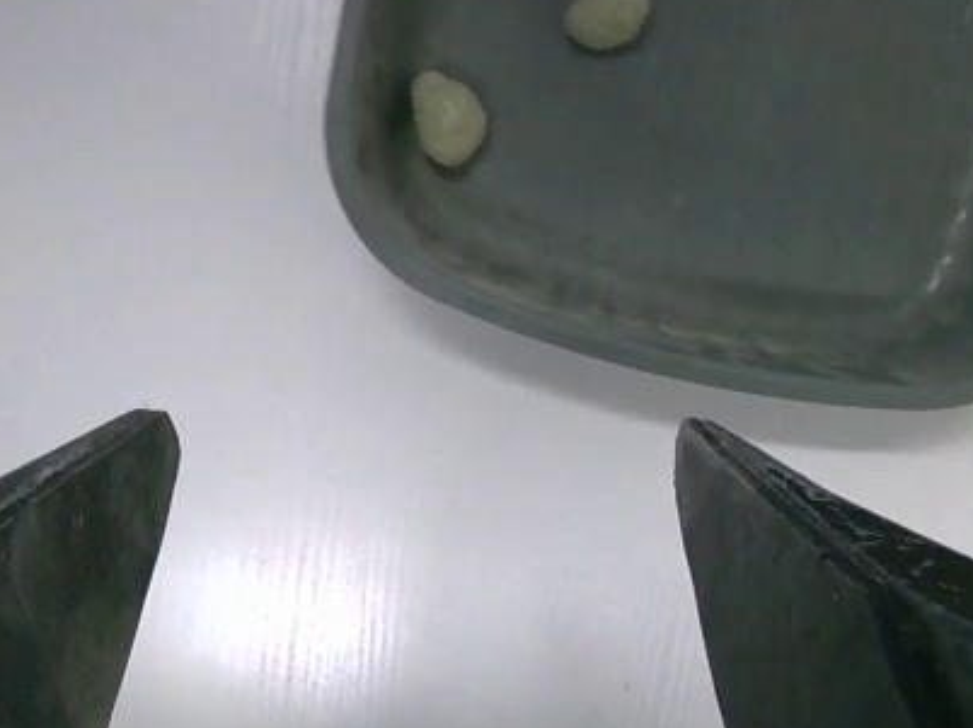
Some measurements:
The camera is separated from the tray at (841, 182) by 36 cm.
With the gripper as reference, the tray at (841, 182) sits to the right.
